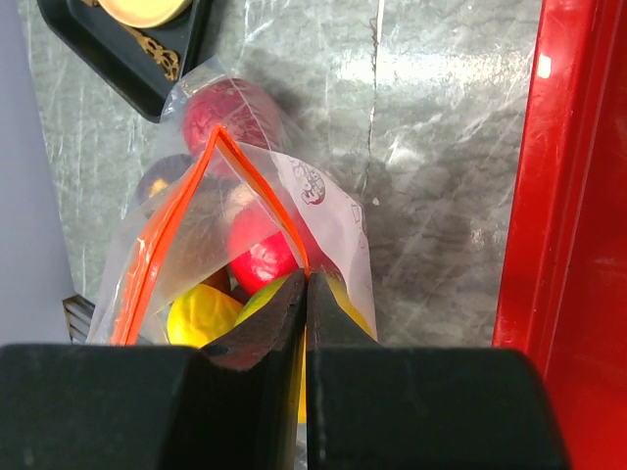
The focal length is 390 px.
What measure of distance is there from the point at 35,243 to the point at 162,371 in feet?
2.241

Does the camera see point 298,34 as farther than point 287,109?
No

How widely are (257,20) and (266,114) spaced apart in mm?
88

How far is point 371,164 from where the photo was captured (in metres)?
0.254

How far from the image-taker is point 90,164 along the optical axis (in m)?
0.471

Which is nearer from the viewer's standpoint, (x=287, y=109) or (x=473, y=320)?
(x=473, y=320)

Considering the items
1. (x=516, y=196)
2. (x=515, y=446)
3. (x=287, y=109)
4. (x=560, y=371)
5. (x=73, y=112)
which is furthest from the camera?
(x=73, y=112)

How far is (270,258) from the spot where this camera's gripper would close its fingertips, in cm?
6.5

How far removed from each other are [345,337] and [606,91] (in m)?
0.174

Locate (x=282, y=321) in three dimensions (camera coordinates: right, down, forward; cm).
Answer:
(-0.9, 2.2, 9.4)

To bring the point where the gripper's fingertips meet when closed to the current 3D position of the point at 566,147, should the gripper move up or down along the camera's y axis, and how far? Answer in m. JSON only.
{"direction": "up", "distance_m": 0.047}

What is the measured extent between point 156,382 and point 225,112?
0.233 metres

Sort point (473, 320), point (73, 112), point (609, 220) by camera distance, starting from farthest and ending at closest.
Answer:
point (73, 112)
point (473, 320)
point (609, 220)

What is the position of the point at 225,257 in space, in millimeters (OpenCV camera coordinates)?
(-52, 13, 208)

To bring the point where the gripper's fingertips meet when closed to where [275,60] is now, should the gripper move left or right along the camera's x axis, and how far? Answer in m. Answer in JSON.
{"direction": "left", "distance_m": 0.027}

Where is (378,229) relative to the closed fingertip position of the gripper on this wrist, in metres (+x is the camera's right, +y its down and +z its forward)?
(0.045, -0.021, 0.115)

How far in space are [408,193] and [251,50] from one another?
6.27 inches

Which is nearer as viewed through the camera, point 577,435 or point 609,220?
point 609,220

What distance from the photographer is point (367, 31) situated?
0.232 meters

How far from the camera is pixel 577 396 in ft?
0.699

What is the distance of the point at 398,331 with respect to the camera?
0.277 meters

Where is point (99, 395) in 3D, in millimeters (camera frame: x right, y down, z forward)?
(-18, 13, 31)

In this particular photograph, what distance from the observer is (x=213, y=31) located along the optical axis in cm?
30.1

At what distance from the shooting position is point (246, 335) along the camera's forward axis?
0.085m

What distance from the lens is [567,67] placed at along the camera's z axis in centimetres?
11.9

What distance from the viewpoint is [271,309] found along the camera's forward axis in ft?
0.335

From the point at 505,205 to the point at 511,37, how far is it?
3.37 inches
